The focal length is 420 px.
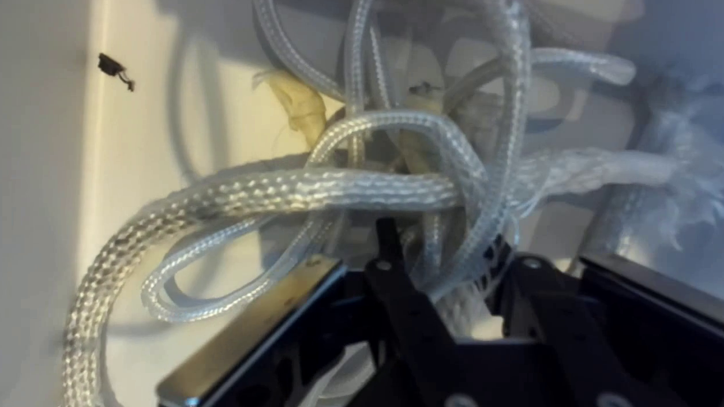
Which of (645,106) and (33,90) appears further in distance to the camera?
(645,106)

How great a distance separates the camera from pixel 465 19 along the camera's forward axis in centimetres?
16.8

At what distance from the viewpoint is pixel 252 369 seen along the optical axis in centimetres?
8.6

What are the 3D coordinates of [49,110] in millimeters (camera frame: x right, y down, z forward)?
(-115, -34, 156)

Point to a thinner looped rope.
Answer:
(515,104)

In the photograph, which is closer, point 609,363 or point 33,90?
point 609,363

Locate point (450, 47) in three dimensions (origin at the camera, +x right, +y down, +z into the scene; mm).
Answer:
(36, -63, 171)

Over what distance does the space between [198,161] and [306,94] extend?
0.053 meters

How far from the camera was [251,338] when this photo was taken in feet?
0.307

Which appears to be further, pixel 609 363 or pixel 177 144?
pixel 177 144

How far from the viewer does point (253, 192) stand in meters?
0.150

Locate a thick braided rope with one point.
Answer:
[282, 191]

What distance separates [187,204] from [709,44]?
0.717 ft

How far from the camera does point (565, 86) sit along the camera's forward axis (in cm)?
17.9

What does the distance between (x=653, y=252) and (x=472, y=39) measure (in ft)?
0.434

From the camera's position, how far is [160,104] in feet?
0.554

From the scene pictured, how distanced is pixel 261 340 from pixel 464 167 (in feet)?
0.286

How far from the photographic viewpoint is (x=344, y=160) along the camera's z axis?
177mm

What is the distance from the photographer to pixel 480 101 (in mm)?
165
